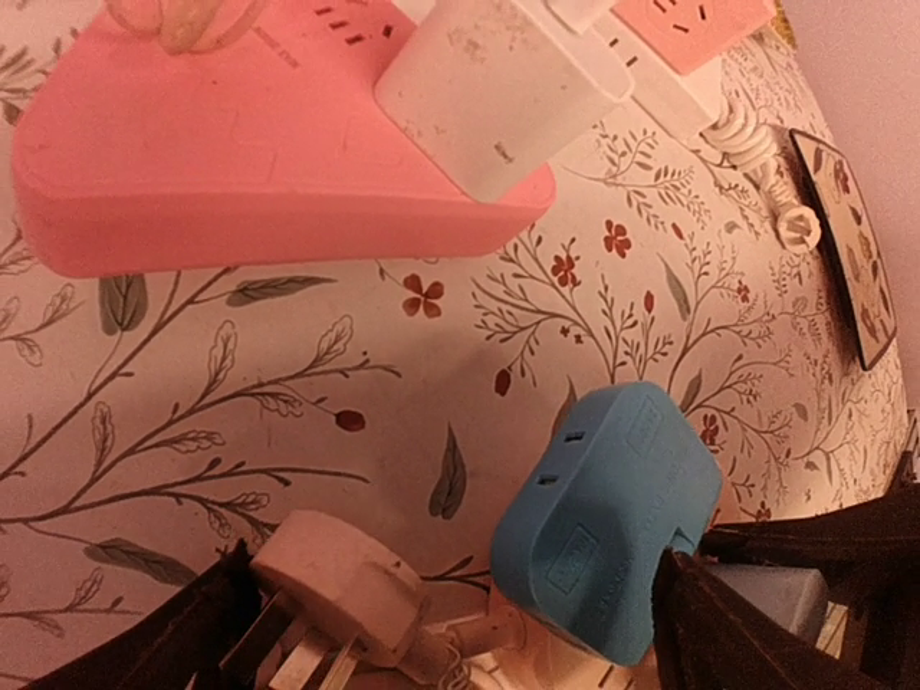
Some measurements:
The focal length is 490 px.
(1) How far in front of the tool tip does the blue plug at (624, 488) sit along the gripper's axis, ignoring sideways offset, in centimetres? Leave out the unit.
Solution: 1.9
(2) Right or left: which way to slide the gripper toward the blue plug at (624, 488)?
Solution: right
